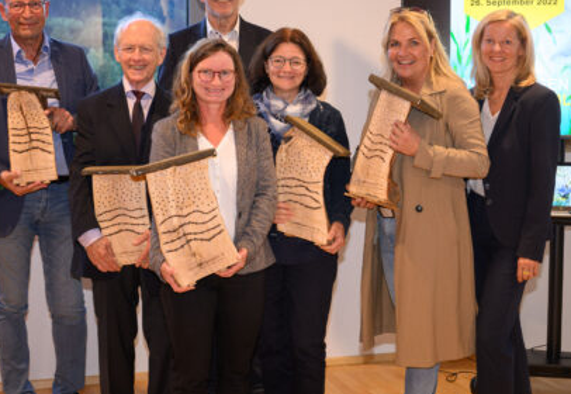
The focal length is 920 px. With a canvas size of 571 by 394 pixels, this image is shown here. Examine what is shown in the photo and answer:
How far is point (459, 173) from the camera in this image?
2.89 m

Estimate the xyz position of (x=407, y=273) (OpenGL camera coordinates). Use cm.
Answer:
(40, -25, -298)

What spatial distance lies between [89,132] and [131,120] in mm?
144

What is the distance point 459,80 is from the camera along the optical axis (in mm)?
3011

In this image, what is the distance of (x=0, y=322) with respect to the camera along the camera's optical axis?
3.56 meters

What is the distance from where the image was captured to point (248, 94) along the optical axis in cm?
287

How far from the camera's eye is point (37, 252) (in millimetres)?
4071

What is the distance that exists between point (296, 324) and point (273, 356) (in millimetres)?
287

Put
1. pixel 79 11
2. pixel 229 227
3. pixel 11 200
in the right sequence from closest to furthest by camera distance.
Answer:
pixel 229 227, pixel 11 200, pixel 79 11

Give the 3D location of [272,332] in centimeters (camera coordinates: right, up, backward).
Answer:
(-5, -47, -319)

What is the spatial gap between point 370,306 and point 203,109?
906 mm

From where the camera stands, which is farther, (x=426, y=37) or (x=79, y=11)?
(x=79, y=11)

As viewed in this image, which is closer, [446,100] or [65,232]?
[446,100]

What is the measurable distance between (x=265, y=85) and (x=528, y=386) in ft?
4.67

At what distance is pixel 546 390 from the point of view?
4047 millimetres

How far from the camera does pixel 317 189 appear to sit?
2.91 metres

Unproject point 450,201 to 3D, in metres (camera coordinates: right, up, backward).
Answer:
(0.54, -0.02, -2.98)

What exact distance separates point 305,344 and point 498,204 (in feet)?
2.54

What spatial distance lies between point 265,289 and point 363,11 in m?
2.00

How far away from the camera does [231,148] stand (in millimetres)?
2835

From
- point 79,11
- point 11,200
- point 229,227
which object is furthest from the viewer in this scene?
point 79,11

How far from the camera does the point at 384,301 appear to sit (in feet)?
10.4
